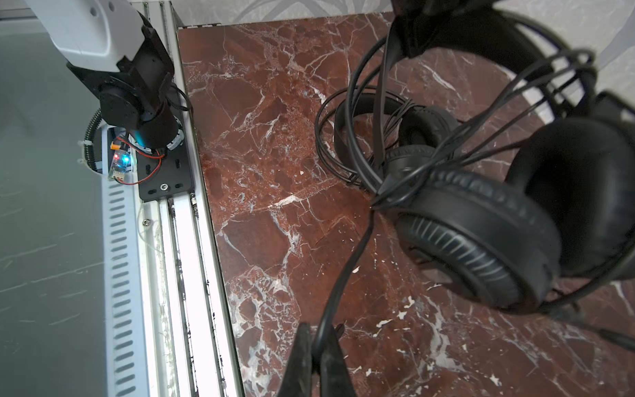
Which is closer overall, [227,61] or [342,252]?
[342,252]

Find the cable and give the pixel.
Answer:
(347, 265)

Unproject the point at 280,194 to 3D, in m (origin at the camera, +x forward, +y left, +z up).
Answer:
(0.364, 0.058, 0.006)

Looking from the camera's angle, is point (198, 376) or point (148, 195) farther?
point (148, 195)

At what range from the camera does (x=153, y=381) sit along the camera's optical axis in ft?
0.835

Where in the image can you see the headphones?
(491, 236)

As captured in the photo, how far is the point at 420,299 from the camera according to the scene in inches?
13.30

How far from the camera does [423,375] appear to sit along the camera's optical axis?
11.90 inches

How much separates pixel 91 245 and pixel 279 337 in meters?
0.269

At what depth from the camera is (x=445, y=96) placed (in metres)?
0.505

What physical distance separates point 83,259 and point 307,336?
1.179 feet

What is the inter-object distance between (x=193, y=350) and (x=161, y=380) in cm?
3.9

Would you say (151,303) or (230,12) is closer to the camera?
(151,303)

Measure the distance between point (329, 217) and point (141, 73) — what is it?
284 mm

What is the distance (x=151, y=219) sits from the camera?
316mm

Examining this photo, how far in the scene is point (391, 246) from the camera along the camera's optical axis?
360 mm

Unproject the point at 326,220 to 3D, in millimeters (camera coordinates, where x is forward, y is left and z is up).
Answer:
(360, -14, -32)

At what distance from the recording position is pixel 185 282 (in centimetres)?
29.8

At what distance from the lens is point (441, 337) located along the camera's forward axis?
1.060 feet
